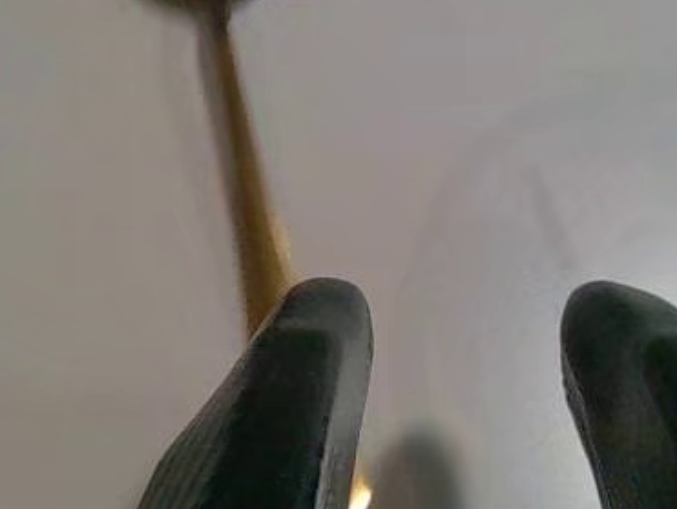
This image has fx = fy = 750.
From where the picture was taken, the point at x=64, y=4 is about 0.189 metres away.
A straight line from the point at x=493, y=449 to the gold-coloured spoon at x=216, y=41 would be 0.113 metres long.
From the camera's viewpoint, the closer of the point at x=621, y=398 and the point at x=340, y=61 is the point at x=621, y=398.
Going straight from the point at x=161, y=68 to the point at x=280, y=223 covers 0.051 metres.
